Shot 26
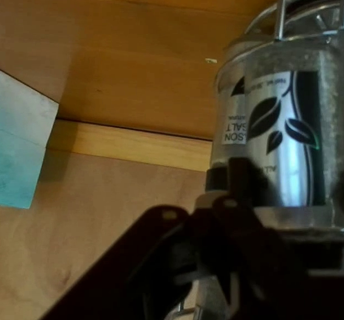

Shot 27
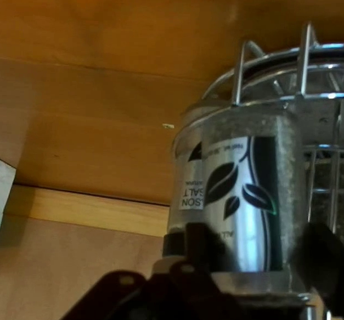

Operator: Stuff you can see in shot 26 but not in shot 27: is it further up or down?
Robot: Down.
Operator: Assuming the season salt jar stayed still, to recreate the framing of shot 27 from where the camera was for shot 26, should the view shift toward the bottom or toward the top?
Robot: Toward the top.
